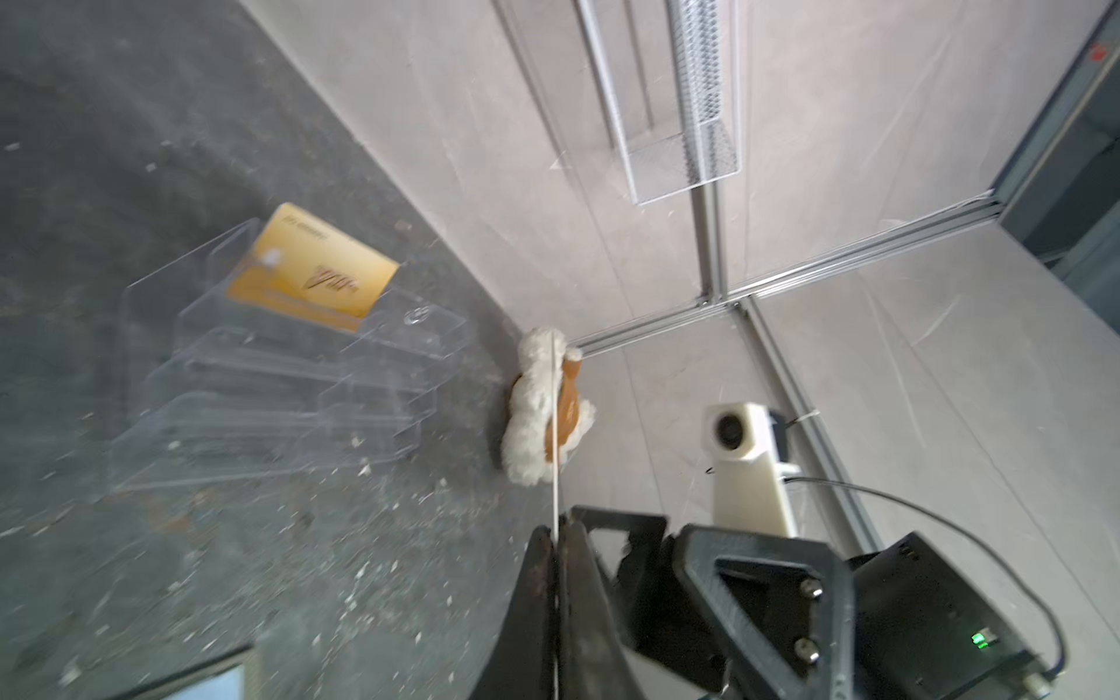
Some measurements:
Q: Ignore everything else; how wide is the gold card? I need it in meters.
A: 0.079 metres
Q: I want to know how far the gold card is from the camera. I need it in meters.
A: 0.230 metres
